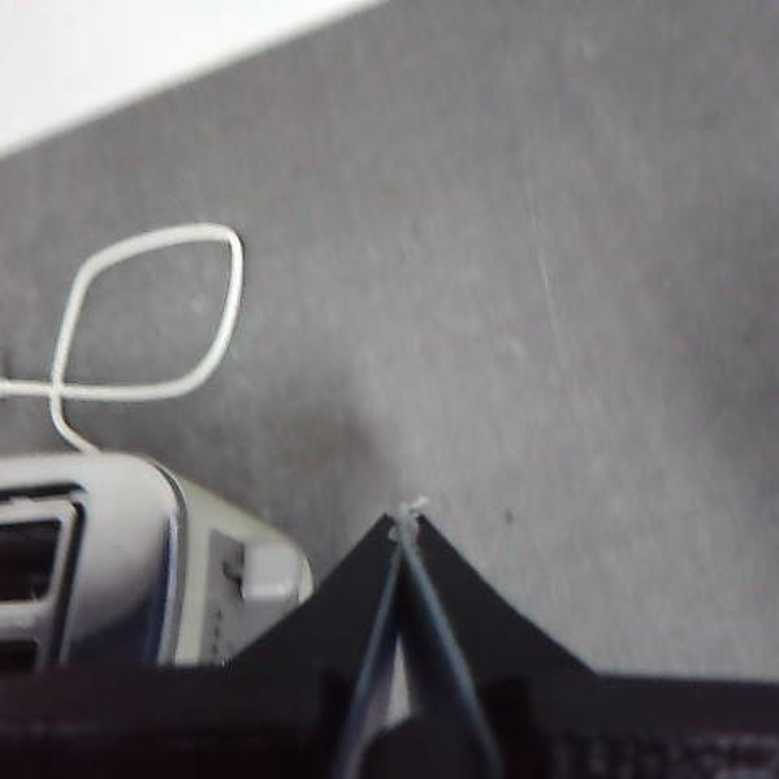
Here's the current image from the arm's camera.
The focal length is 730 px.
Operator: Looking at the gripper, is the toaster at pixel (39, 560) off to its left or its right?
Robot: left
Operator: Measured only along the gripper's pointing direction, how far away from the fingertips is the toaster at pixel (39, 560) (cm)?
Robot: 16.7
